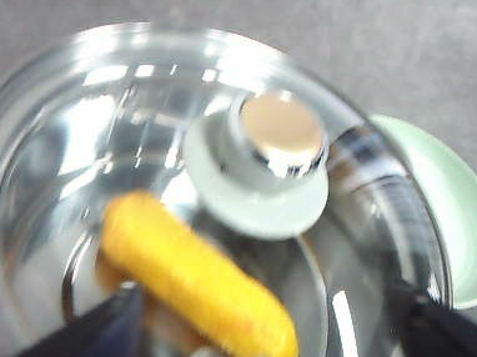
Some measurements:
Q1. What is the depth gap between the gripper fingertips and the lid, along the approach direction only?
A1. 0.184 m.

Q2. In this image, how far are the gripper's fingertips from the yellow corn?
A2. 0.158 m.

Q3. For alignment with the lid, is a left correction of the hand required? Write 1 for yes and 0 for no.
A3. 1

